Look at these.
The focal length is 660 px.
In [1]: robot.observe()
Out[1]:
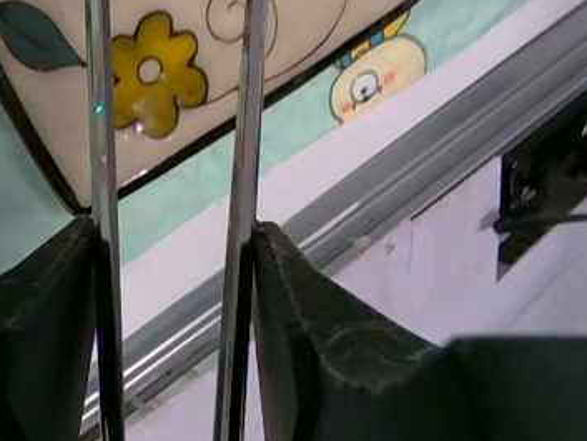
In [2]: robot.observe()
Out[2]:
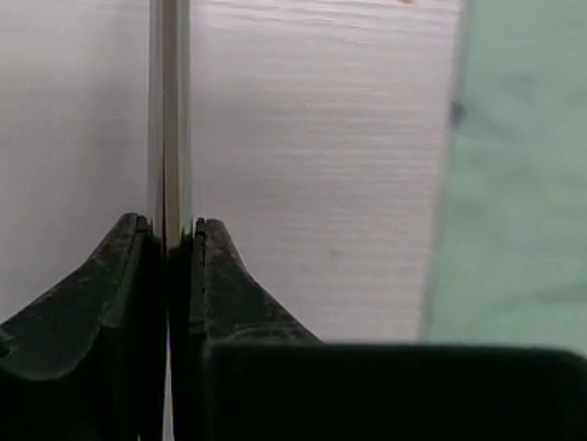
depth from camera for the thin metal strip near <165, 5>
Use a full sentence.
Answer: The image puts the thin metal strip near <165, 5> at a depth of 6.7 inches.
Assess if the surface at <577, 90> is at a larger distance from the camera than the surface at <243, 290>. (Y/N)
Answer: Y
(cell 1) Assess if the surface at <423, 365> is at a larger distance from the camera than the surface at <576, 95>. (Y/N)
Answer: N
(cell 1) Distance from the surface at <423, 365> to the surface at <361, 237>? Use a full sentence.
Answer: A string stretched from the surface at <361, 237> to the surface at <423, 365> would measure 14.4 inches.
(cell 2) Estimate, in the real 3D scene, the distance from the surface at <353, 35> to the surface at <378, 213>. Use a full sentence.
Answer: The vector from the surface at <353, 35> to the surface at <378, 213> has a length of 2.0 inches.
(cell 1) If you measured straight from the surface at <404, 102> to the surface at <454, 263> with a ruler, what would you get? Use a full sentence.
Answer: distance from the surface at <404, 102> to the surface at <454, 263> is roughly 5.9 inches
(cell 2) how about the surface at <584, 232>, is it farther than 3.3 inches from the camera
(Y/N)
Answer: Y
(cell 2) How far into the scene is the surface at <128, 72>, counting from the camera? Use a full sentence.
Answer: The estimated depth of the surface at <128, 72> from the camera is 6.8 inches.
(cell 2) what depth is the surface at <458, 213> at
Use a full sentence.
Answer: Along the camera's viewing axis, the surface at <458, 213> is 7.7 inches out.
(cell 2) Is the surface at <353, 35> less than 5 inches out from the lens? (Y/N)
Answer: N
